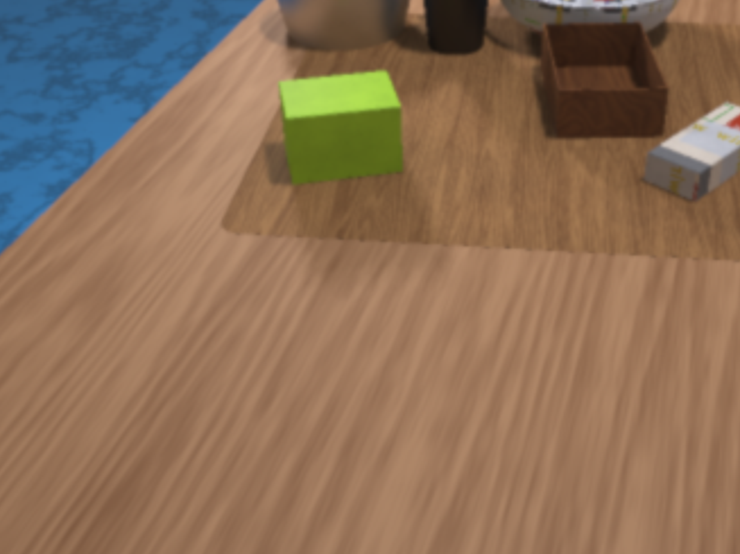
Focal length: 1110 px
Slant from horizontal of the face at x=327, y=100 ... 0°
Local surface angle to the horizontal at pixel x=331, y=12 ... 84°
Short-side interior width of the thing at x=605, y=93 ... 7.7 cm
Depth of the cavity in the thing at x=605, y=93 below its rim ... 3.9 cm
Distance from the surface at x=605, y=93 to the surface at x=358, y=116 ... 18.4 cm
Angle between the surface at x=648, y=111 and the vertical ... 0°
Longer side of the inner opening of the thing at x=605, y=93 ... 11.9 cm
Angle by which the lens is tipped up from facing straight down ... 54°
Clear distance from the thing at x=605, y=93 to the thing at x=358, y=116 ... 12.0 cm
